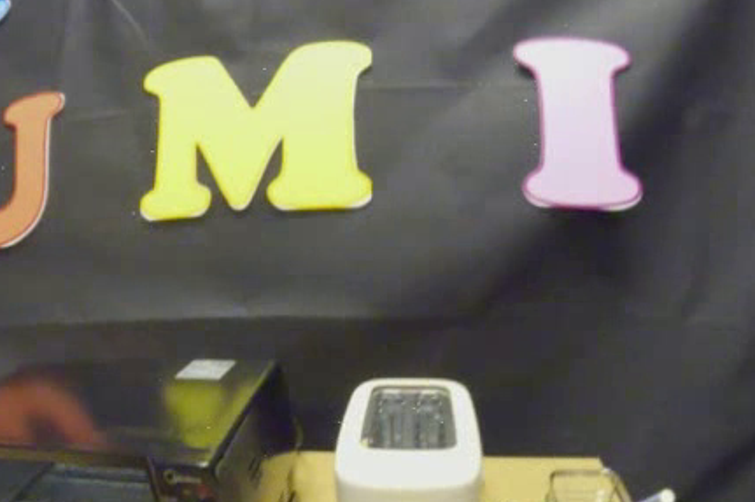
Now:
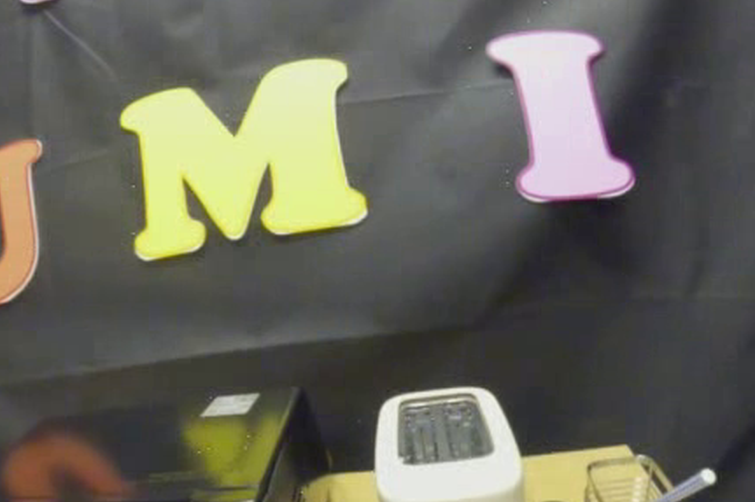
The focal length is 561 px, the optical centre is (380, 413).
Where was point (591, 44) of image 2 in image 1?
[619, 56]
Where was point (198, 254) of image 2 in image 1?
[201, 220]
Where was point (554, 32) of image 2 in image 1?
[584, 40]
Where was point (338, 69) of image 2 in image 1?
[364, 54]
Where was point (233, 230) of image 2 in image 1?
[238, 200]
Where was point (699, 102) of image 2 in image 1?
[722, 126]
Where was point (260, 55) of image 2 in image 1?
[289, 32]
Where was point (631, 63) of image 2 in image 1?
[657, 80]
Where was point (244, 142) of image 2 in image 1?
[260, 115]
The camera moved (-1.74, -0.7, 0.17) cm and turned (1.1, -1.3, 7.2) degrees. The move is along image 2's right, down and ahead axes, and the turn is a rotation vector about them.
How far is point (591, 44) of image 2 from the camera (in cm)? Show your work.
Match in image 1: (619, 56)
Lens distortion: too large to triangulate
Estimated depth ≈ 56.8 cm
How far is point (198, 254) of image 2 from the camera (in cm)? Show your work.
Match in image 1: (201, 220)
Lens distortion: too large to triangulate
Estimated depth ≈ 74.4 cm
